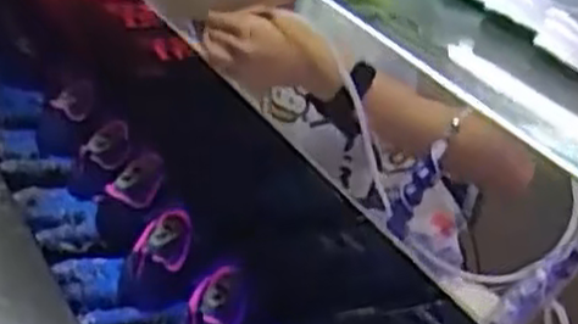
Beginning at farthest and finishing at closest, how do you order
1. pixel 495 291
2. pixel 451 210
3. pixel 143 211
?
1. pixel 451 210
2. pixel 143 211
3. pixel 495 291

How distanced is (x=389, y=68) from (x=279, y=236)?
237mm

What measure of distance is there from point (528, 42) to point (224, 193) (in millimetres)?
610

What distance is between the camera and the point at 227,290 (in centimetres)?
81.0

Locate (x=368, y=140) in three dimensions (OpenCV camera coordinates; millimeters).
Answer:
(88, -23, 1034)

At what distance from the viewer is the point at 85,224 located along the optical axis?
0.991 m

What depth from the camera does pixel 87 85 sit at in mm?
1124

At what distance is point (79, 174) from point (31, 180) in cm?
8.8

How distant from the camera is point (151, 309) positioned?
34.23 inches

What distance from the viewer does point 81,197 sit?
1.001 m

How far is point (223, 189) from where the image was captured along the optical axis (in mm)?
1116

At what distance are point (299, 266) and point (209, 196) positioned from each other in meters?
0.136

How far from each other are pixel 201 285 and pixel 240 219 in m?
0.293

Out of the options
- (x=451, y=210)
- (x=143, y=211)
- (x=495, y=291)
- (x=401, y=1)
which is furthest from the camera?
(x=451, y=210)

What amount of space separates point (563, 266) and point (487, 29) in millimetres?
296

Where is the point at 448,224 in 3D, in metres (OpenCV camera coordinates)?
(0.187, 0.074, 1.111)

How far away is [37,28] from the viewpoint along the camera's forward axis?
1.218 meters

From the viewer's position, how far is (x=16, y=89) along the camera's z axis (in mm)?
1300

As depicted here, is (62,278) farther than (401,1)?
Yes

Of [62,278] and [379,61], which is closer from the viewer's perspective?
[62,278]

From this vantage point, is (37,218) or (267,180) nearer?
(37,218)

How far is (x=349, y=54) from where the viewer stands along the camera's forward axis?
1025 mm

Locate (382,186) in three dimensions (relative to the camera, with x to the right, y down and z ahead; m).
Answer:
(0.104, 0.028, 1.055)
